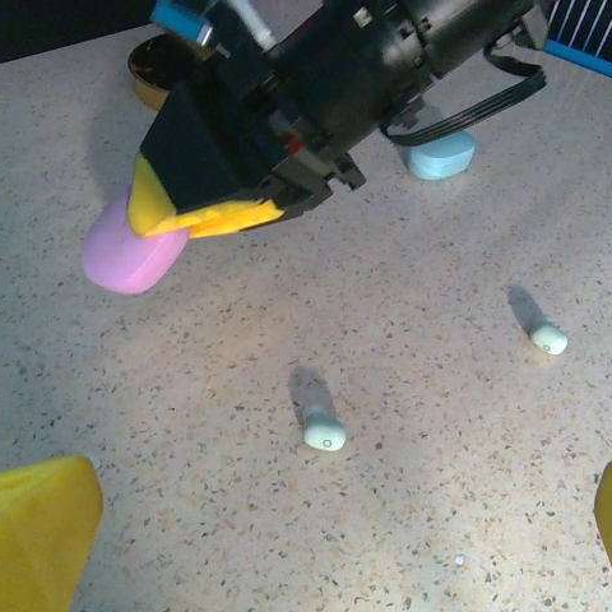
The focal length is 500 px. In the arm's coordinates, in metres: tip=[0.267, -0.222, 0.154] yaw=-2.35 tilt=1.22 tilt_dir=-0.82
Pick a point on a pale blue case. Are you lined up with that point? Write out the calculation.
Pale blue case: pixel (439, 156)
Going straight down, the gripper lands: below the image
Error right in the image ~ 0.081 m
Error up in the image ~ 0.311 m
Image right, in the arm's axes = (cos(yaw), sin(yaw)) = (cos(-2.35), sin(-2.35)) = (-0.703, -0.711)
Image up, in the arm's axes = (-sin(yaw), cos(yaw)) = (0.711, -0.703)
Move = error right * image right + error up * image up = 0.081 * (-0.703, -0.711) + 0.311 * (0.711, -0.703) = (0.164, -0.276) m
Target = tip + move = (0.267, -0.222) + (0.164, -0.276) = (0.431, -0.498) m
Length of the move = sqrt(0.164**2 + (-0.276)**2) = 0.321 m
Lined up (within 0.02 m)? 0.321 >= 0.02, so no
